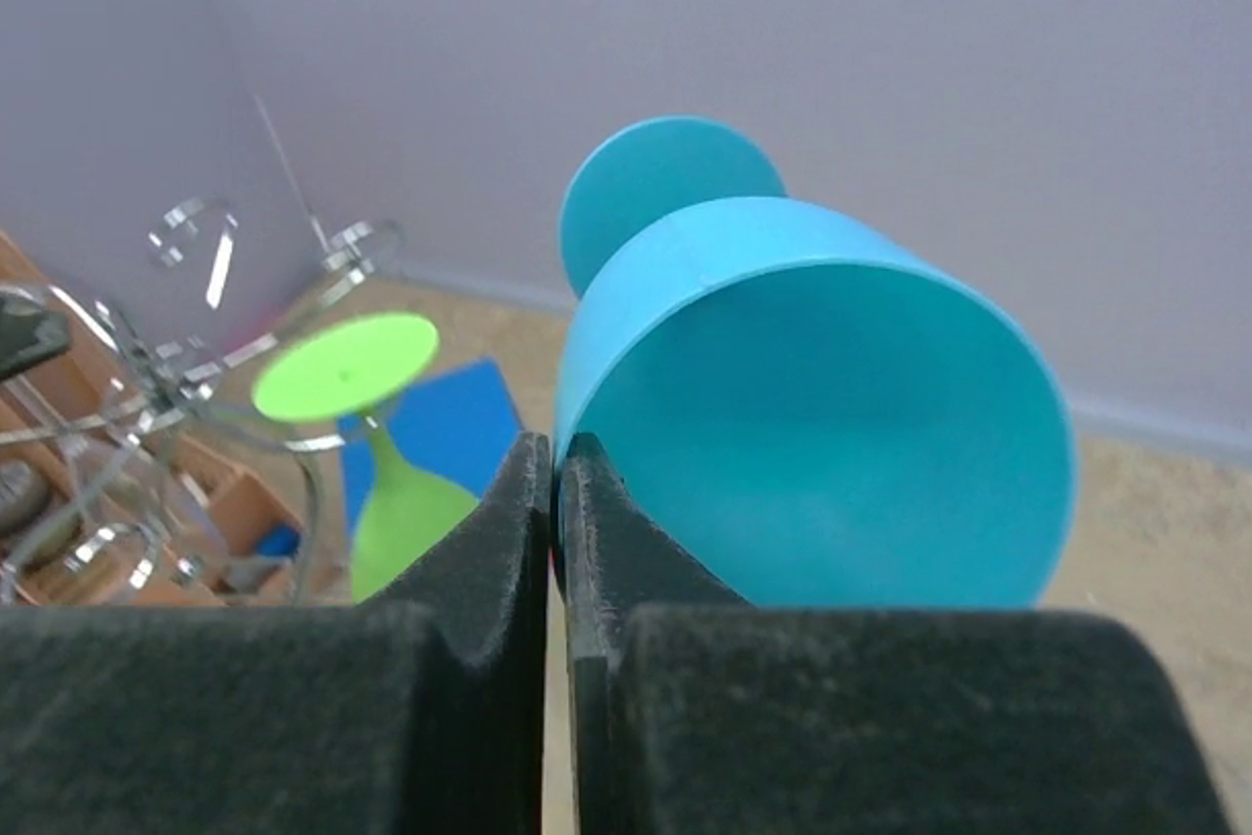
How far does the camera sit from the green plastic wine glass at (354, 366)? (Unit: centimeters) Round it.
35

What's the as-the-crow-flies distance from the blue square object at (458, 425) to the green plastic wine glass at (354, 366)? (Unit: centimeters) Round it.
45

